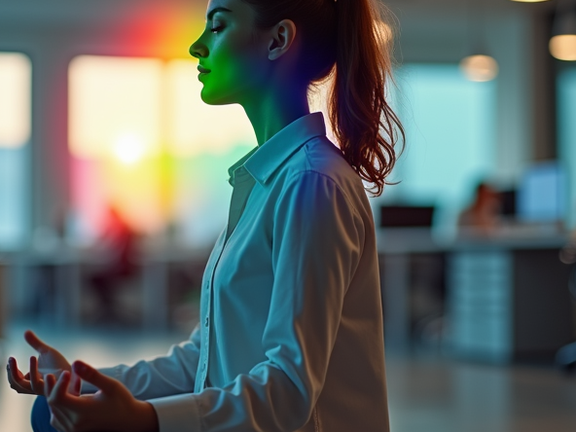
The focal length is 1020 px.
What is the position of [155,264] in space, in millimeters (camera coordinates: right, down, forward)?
(-1348, 489, 10300)

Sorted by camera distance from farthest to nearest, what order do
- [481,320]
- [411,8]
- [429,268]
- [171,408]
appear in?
[411,8] → [429,268] → [481,320] → [171,408]

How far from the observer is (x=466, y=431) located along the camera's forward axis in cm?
379

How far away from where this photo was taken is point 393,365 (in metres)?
6.32

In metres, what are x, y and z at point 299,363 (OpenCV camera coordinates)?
(0.01, 0.16, 1.10)

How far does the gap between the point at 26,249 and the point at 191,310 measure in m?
2.63

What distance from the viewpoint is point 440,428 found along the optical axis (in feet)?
12.7

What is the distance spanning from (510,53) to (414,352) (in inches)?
214

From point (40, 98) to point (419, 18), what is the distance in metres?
4.49

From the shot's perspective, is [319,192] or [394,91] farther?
[394,91]

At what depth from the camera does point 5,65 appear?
11850 millimetres

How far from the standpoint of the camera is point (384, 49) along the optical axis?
54.9 inches

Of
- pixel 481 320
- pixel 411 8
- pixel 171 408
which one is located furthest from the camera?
pixel 411 8

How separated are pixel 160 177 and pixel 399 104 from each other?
11.0m

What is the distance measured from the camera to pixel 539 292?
684 centimetres

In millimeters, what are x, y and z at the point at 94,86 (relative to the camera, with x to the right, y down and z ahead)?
(-2321, -1561, 12165)

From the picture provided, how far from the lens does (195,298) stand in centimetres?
1136

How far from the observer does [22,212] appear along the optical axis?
1188 cm

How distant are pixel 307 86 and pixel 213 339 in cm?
36

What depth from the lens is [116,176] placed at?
40.1 ft

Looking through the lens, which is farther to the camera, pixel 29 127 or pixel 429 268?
pixel 29 127

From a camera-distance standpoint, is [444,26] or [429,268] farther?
[444,26]

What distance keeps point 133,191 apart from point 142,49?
172cm
